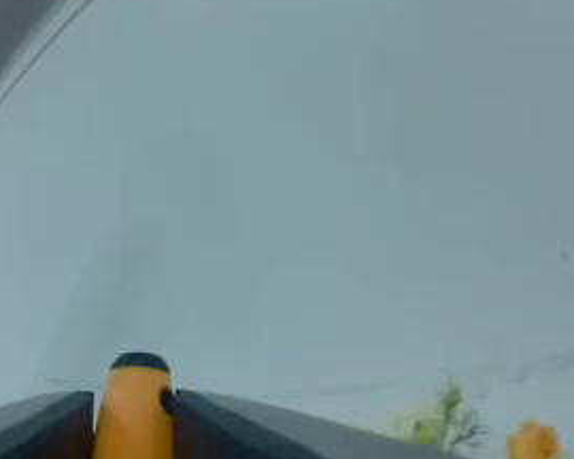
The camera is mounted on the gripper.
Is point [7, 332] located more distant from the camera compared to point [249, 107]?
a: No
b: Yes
b
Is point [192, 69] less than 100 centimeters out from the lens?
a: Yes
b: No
a
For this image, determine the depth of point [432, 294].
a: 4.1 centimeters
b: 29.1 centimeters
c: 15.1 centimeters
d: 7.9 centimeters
b
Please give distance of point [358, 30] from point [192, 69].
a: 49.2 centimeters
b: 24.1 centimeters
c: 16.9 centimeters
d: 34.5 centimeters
b
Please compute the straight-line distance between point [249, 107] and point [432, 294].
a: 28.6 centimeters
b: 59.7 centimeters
a
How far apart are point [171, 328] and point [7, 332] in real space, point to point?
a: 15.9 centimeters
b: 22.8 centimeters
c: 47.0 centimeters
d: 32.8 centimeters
c
